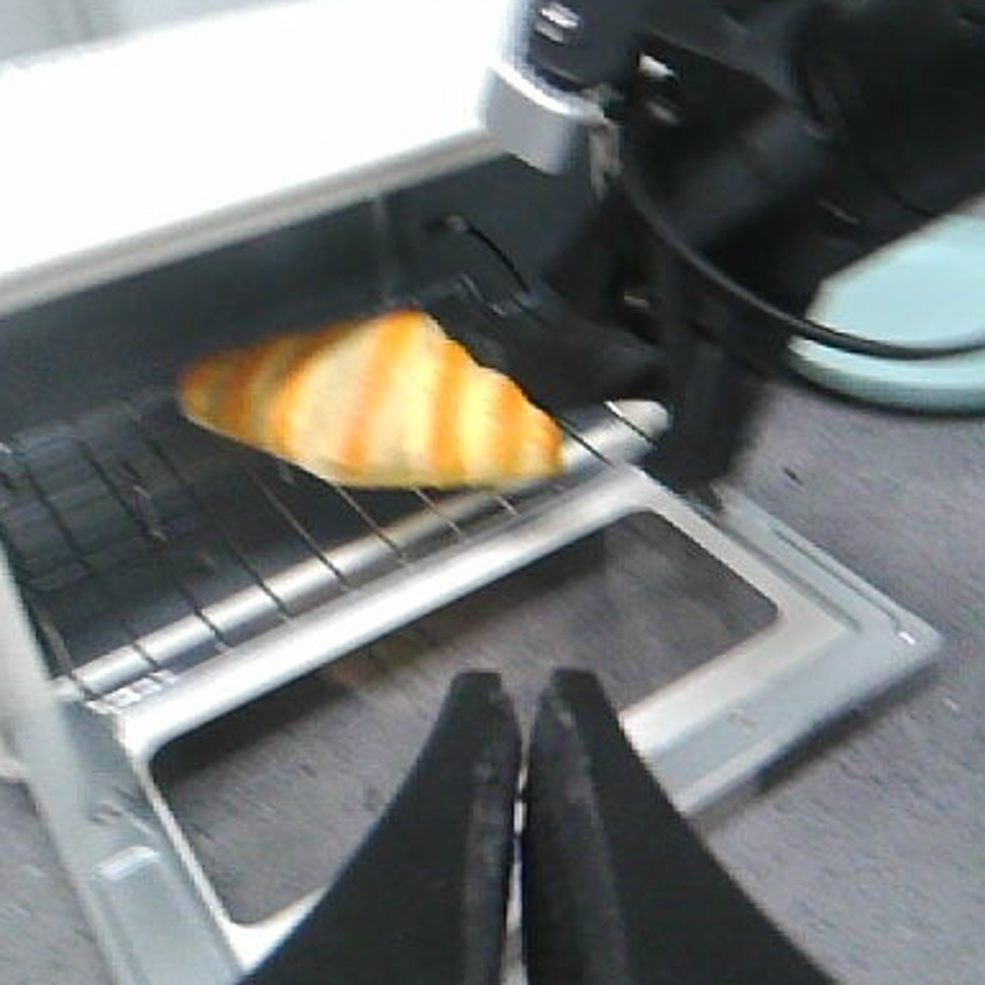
Question: is the bread thinner than 5.9 in across
Answer: Yep.

Question: How long does the bread measure from end to end? A rough figure will do.
Answer: It measures roughly 6 in.

Question: The oven or the pale blue plate, which one's closer?
Answer: Looks like the oven.

Question: the depth at the bread? A rough figure will do.
Answer: 18 in, roughly.

